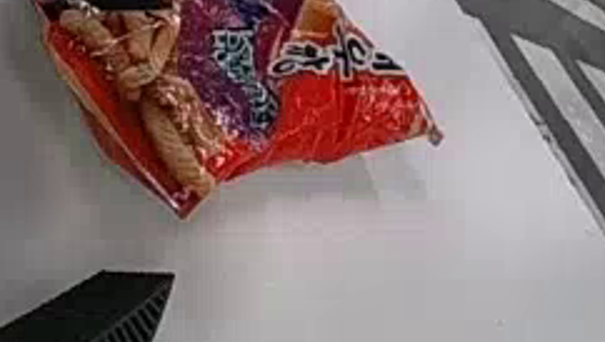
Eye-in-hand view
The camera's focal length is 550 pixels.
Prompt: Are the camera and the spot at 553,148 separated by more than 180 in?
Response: No.

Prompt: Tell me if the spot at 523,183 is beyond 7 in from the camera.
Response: Yes.

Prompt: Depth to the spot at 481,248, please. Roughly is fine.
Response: Approximately 14 in.

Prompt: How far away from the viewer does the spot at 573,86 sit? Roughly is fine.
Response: Approximately 133 in.

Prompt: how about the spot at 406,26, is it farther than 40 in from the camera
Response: No.

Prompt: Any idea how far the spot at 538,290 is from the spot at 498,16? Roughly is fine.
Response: Approximately 130 in.

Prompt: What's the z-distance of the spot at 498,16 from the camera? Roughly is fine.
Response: Approximately 130 in.

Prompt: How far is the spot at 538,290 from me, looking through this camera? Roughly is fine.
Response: Approximately 14 in.

